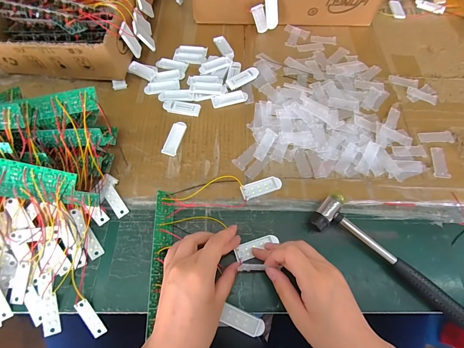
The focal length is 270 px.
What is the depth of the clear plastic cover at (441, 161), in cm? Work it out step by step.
Edge pixels: (438, 147), (442, 178)
Actual span ≈ 4.5 cm
Span in pixels = √((442 - 438)² + (178 - 147)²) = 31 px
Distance from the camera = focal length × actual span / span in pixels = 270 × 4.5 / 31 = 39.2 cm
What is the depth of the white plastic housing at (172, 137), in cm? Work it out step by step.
Edge pixels: (181, 121), (168, 155)
Actual span ≈ 5.5 cm
Span in pixels = √((181 - 168)² + (155 - 121)²) = 36 px
Distance from the camera = focal length × actual span / span in pixels = 270 × 5.5 / 36 = 41.2 cm
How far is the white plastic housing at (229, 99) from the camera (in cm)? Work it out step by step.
Edge pixels: (212, 103), (247, 94)
Actual span ≈ 5.9 cm
Span in pixels = √((247 - 212)² + (103 - 94)²) = 36 px
Distance from the camera = focal length × actual span / span in pixels = 270 × 5.9 / 36 = 44.2 cm
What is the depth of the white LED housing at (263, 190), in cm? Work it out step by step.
Edge pixels: (241, 194), (281, 180)
Actual span ≈ 5.8 cm
Span in pixels = √((281 - 241)² + (194 - 180)²) = 42 px
Distance from the camera = focal length × actual span / span in pixels = 270 × 5.8 / 42 = 37.3 cm
